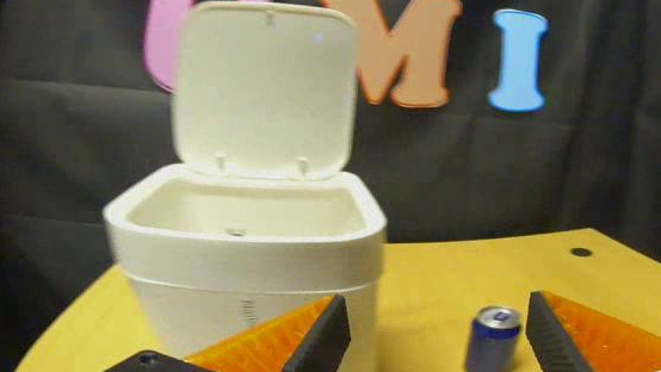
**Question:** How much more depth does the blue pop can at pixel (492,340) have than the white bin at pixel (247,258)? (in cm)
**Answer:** Roughly 13.7 centimeters

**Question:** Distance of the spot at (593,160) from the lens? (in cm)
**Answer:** Roughly 86.5 centimeters

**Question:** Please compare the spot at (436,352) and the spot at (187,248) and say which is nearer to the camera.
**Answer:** The spot at (187,248)

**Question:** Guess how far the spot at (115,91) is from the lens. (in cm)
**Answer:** Roughly 72.0 centimeters

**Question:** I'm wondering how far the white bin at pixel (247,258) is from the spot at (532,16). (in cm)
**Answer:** Roughly 87.1 centimeters

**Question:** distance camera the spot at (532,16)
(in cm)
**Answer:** Roughly 71.2 centimeters

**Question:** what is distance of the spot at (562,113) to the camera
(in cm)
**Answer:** Roughly 80.8 centimeters

